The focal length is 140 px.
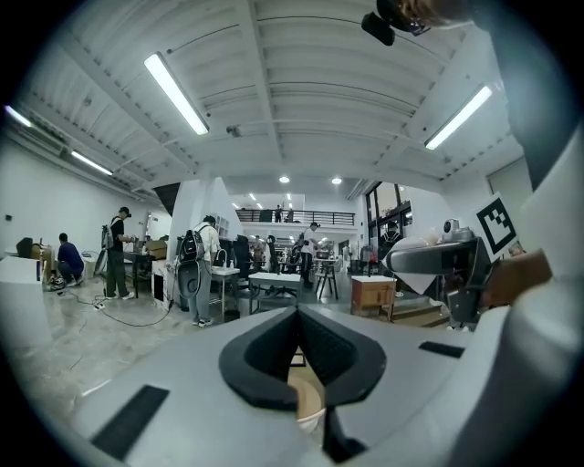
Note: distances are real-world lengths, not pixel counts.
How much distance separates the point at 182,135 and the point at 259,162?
4.822ft

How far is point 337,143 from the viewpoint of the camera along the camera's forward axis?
196.2 centimetres

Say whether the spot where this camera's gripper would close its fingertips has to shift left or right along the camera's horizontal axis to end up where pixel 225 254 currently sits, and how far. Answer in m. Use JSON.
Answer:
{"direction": "left", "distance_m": 1.190}

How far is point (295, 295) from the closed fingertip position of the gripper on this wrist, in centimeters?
238.0

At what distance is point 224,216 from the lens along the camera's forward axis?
4390 mm

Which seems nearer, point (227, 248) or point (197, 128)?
point (197, 128)

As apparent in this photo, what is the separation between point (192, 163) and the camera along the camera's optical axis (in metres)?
2.32

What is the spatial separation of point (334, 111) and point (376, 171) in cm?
146.0

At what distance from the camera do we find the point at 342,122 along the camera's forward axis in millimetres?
1380

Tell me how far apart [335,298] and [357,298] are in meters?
0.62

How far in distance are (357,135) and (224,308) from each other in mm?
3280

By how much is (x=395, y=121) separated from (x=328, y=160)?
4.216 feet

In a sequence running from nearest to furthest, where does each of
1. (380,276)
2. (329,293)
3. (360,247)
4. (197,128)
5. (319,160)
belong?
(197,128)
(380,276)
(319,160)
(329,293)
(360,247)

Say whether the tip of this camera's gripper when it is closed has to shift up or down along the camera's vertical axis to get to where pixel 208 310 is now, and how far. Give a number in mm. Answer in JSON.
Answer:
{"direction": "down", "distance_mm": 998}

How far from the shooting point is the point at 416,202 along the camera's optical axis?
3.21m

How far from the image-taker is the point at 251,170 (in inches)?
95.43

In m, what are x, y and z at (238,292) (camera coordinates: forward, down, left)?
(2.383, 1.083, 1.066)

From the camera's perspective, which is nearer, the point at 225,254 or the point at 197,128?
the point at 197,128

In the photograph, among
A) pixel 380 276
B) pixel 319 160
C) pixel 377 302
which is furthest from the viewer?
pixel 319 160

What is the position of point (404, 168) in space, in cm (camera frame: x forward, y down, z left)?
(219.7, -136.1, -222.2)

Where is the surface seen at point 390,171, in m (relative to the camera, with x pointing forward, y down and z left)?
(2.292, -1.267, -1.896)

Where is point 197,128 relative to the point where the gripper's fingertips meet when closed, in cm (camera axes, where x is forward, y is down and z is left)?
(115.1, -141.2, 124.3)

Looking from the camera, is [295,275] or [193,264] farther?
[295,275]

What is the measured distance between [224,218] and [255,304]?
3.31 metres

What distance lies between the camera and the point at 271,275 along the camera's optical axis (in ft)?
6.65

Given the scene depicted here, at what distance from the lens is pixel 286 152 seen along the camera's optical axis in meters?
2.27

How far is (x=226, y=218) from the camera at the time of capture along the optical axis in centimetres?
453.0
